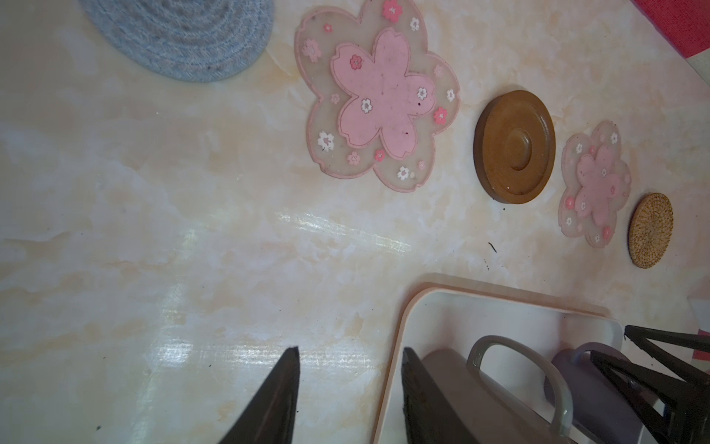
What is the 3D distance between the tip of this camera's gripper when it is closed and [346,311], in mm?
123

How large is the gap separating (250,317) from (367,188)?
0.435 ft

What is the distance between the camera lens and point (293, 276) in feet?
0.646

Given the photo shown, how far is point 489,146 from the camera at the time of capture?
9.70 inches

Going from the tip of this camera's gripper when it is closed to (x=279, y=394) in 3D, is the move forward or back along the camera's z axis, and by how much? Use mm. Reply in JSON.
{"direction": "back", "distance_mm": 25}

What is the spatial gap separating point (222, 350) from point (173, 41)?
19.7 centimetres

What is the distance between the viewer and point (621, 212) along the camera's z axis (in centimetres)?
35.6

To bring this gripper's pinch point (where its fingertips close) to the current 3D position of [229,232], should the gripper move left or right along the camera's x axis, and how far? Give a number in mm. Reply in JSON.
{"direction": "left", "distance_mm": 87}

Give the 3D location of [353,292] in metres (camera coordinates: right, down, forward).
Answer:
(0.003, 0.061, 0.216)

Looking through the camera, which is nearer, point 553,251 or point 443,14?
point 443,14

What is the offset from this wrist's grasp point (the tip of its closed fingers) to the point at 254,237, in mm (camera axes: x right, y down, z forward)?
(-71, -37, 89)

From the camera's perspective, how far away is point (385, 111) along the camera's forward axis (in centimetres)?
21.3

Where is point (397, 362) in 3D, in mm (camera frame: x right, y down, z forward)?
(43, 122, 224)

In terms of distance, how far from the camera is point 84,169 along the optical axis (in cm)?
14.8

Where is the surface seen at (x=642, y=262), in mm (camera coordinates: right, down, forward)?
(446, 64, 378)

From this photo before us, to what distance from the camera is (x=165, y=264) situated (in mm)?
166

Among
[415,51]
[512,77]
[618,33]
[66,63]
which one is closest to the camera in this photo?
[66,63]

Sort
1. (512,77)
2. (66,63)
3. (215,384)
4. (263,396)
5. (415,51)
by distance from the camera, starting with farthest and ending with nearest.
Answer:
(512,77) > (415,51) > (215,384) > (66,63) > (263,396)

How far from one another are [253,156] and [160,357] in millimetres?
144

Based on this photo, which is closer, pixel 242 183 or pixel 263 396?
pixel 263 396

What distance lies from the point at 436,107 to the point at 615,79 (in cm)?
29.2

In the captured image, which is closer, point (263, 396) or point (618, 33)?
point (263, 396)

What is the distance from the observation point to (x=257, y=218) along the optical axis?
0.605 feet

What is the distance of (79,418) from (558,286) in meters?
0.468

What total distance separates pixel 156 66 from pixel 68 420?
21.3 cm

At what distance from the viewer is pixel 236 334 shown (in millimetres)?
185

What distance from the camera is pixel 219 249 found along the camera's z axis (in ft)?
0.580
